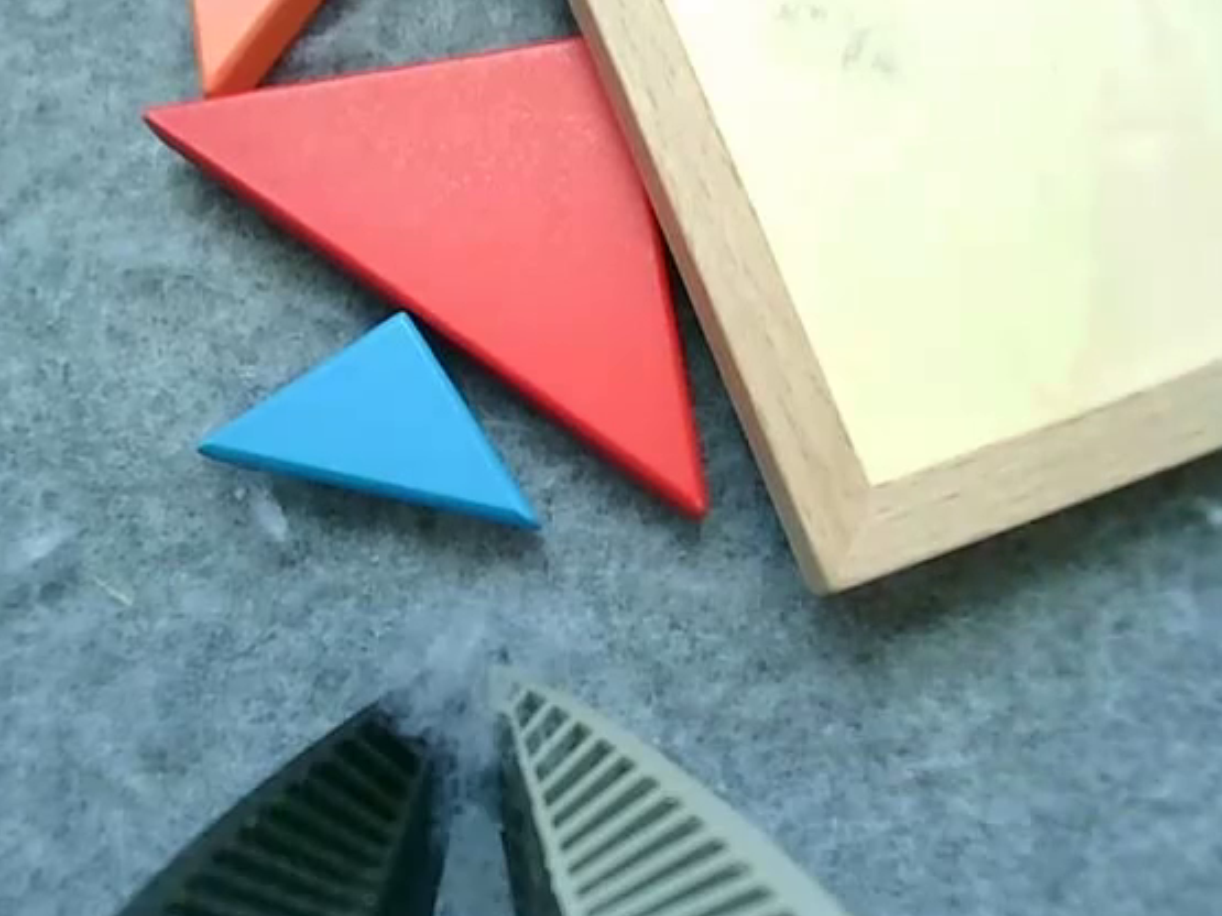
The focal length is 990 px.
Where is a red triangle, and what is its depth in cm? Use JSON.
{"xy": [496, 219], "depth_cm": 13.3}
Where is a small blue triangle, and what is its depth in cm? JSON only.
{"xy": [373, 421], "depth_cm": 13.2}
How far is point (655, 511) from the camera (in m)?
0.136
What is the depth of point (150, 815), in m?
0.139
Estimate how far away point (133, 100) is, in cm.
15.0
